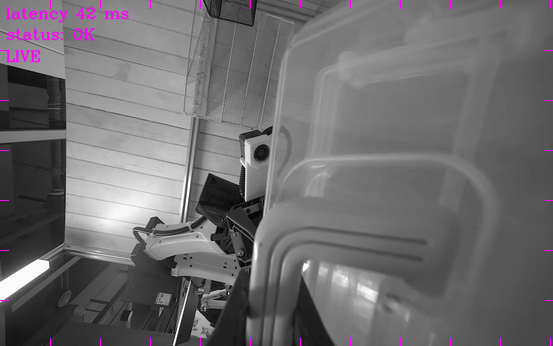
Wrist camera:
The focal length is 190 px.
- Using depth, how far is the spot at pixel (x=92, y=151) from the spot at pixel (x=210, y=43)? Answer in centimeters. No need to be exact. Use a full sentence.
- The vector from the spot at pixel (x=92, y=151) to the spot at pixel (x=210, y=43) has a length of 61 cm.
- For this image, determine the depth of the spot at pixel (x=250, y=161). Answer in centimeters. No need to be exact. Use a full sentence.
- The z-distance from the camera to the spot at pixel (x=250, y=161) is 22 cm.
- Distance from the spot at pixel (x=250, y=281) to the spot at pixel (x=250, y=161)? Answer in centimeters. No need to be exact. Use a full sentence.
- The spot at pixel (x=250, y=281) lies at a distance from the spot at pixel (x=250, y=161) of about 16 cm.
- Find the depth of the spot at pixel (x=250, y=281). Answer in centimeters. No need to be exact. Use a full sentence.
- The spot at pixel (x=250, y=281) has a depth from the camera of 7 cm.
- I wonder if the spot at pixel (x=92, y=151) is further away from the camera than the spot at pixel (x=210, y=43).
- yep
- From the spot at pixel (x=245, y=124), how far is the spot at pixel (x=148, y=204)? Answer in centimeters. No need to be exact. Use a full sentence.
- The distance from the spot at pixel (x=245, y=124) to the spot at pixel (x=148, y=204) is 52 cm.
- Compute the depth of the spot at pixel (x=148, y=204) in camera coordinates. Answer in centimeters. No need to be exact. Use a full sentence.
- The camera is separated from the spot at pixel (x=148, y=204) by 82 cm.
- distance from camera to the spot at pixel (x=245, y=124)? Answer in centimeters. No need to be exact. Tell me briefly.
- The spot at pixel (x=245, y=124) sits 72 cm from the camera.
